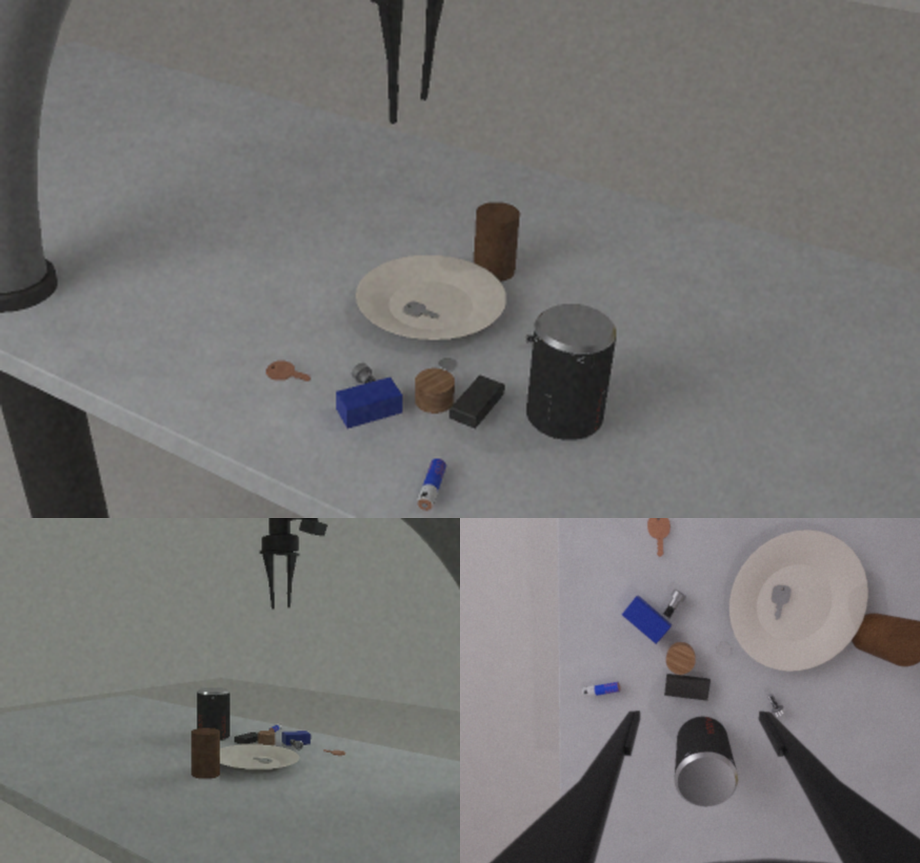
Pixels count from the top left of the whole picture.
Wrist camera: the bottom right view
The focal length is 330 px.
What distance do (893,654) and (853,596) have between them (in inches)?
3.52

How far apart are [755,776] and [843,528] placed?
35.2 centimetres

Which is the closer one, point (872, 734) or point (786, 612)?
point (786, 612)

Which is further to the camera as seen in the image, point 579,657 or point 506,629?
point 506,629

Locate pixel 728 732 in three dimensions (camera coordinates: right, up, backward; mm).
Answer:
(55, -62, -478)

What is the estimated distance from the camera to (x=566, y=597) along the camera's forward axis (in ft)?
1.360

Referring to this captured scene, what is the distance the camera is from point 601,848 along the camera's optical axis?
545 mm

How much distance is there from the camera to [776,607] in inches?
16.35

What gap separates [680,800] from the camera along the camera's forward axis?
51.5 cm

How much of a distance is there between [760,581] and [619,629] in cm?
18.9

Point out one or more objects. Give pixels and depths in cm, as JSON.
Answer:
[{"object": "plate", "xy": [811, 605], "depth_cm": 41.7}, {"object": "block", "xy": [647, 619], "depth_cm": 40.1}, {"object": "key", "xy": [780, 598], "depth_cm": 41.1}, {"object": "bolt", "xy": [674, 602], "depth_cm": 40.4}, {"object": "can", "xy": [704, 763], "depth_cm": 36.8}, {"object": "cylinder", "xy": [680, 658], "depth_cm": 41.6}]

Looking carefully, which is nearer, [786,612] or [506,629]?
[786,612]

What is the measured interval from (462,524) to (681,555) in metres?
1.056

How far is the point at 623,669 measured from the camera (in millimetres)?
446

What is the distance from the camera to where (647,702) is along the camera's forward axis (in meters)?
0.462

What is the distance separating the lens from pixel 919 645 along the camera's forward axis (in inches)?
14.14

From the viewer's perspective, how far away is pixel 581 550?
39.7 cm

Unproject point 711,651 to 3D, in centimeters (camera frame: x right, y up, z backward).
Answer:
(2.8, 5.3, -43.9)
